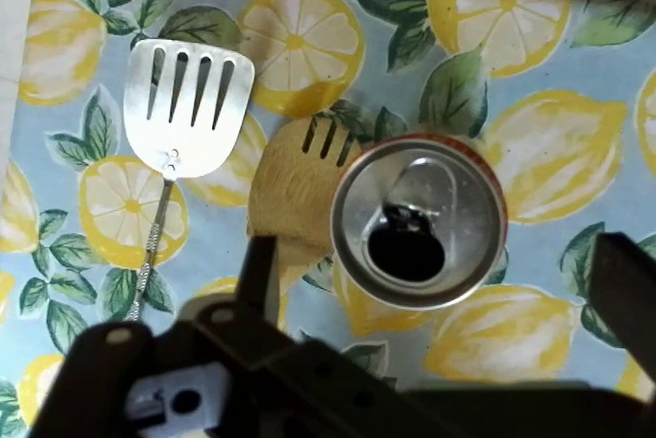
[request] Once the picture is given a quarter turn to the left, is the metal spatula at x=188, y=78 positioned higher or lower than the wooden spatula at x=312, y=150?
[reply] lower
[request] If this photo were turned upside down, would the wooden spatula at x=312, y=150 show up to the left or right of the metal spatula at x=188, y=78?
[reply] left
